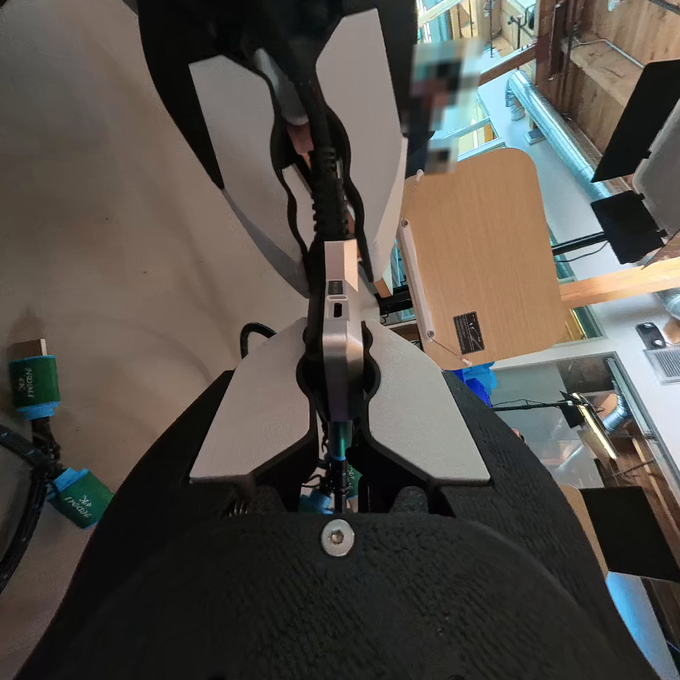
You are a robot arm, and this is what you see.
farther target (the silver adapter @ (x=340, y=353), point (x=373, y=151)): Point (x=373, y=151)
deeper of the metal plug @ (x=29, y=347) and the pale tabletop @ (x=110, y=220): The pale tabletop
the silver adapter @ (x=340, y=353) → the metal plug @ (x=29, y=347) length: 18 cm
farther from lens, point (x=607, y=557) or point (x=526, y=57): Point (x=526, y=57)
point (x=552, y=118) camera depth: 417 cm
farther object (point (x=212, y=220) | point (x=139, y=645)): Point (x=212, y=220)
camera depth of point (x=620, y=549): 109 cm
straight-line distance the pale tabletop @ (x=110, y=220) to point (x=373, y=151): 21 cm
